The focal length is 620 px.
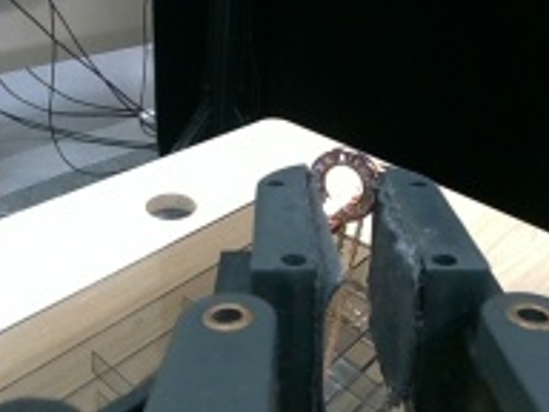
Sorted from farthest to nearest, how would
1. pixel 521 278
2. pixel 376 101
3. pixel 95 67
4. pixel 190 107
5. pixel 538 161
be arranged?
pixel 95 67, pixel 190 107, pixel 376 101, pixel 538 161, pixel 521 278

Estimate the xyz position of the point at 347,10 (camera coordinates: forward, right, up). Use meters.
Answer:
(1.306, 0.156, 0.419)

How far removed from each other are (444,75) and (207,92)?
2.029ft

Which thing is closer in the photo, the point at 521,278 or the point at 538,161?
the point at 521,278

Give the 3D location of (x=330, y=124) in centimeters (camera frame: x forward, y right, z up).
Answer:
(145.1, 13.1, 19.2)

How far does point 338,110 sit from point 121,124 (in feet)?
3.242

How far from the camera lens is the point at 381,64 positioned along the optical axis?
1.296 m

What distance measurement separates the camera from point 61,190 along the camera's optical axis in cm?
177.6

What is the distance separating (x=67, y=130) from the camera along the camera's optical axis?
208.2cm

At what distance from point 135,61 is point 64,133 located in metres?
0.342

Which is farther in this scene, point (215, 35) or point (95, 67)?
point (95, 67)

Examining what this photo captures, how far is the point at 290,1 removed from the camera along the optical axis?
140.0 cm

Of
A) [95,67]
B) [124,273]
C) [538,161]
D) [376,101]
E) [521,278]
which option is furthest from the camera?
[95,67]

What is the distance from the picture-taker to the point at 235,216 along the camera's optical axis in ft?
1.406

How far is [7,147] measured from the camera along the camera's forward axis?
6.395ft

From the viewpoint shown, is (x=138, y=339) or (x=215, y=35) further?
(x=215, y=35)

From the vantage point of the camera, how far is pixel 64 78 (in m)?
2.229

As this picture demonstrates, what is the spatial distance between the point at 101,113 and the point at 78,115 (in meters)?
0.077

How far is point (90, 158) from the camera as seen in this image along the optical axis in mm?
1936

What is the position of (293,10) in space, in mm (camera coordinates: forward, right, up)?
(1405, 43, 450)

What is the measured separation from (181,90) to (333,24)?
0.435 m

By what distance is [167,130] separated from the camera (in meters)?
1.604

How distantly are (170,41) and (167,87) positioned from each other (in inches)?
4.66
